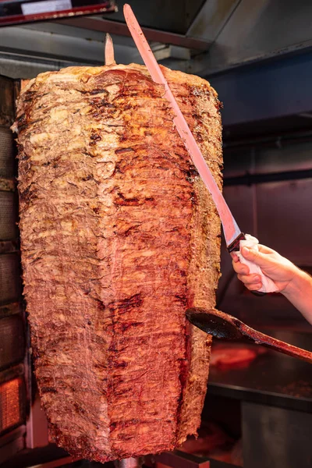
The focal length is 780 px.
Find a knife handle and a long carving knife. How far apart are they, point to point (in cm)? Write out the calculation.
Knife handle: pixel (236, 249), depth: about 140.1 cm
Long carving knife: pixel (186, 132), depth: about 138.2 cm
Difference in the image plane: about 22.5 cm
Depth difference = 140.1 - 138.2 = 1.9 cm
Straight-line distance = sqrt(difference in the image plane^2 + depth difference^2) = sqrt(22.5^2 + 1.9^2) = 22.6 cm
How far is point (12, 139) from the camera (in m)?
1.833
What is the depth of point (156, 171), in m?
1.383
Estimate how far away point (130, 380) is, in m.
1.400
